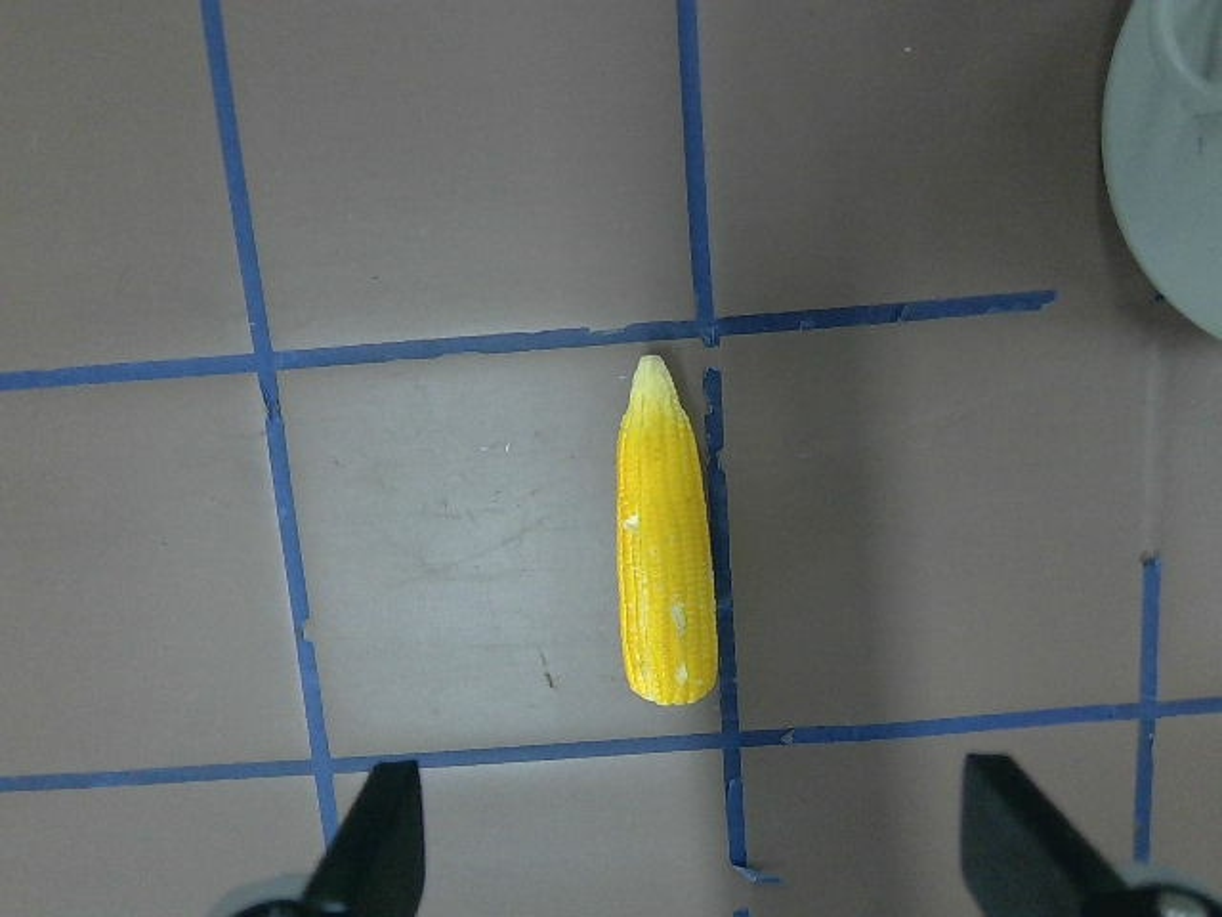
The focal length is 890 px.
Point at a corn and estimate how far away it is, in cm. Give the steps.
Position in the image: (669, 606)
Endpoints: (654, 355), (672, 703)
Apparent size = √((672 - 654)² + (703 - 355)²) = 348 px
Actual size ≈ 18.1 cm
Distance = focal length × actual size / apparent size = 890 × 18.1 / 348 = 46.3 cm
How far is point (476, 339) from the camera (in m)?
0.47
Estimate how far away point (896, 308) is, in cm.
46.7
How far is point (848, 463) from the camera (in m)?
0.48
